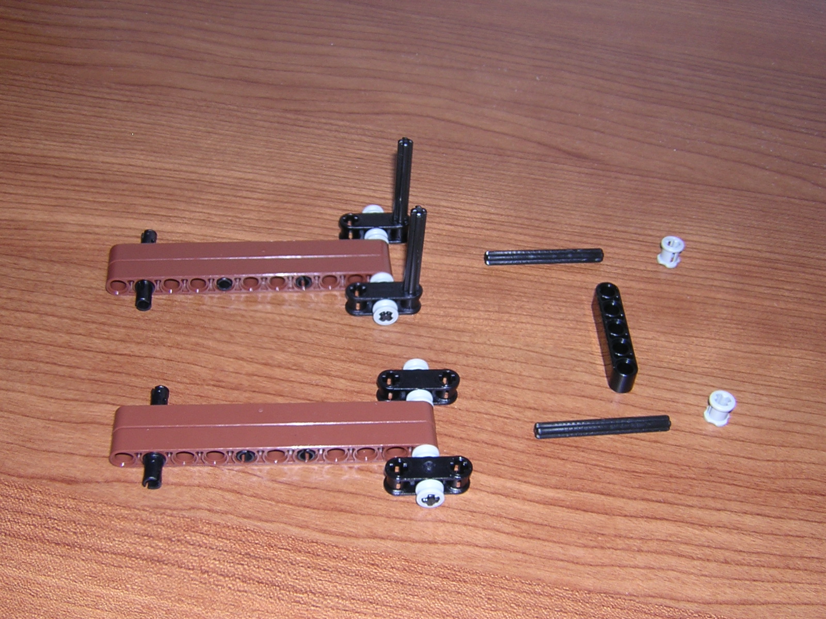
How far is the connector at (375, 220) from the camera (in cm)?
35.6
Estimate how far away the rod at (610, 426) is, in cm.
31.5
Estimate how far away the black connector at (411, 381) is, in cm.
32.0
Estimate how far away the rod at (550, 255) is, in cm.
36.6
